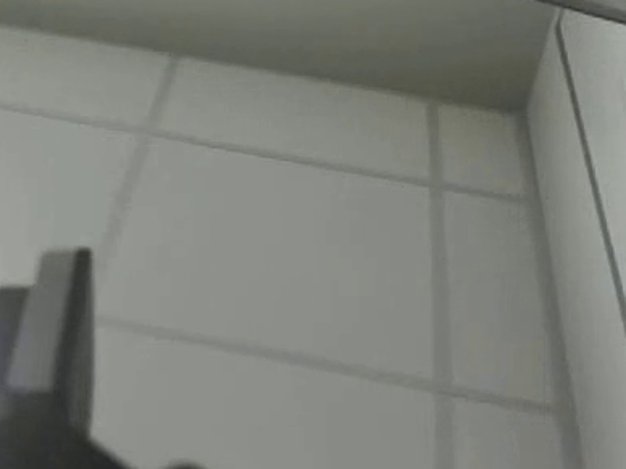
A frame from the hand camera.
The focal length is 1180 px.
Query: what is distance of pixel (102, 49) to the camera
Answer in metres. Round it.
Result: 2.7 m
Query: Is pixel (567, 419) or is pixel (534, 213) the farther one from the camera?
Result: pixel (534, 213)
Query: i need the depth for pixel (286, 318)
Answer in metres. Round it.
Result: 2.1 m
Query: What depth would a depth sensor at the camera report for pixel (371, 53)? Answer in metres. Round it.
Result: 2.7 m
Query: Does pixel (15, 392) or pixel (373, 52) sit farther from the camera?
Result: pixel (373, 52)
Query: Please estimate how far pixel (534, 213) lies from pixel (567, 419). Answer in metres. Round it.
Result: 0.6 m
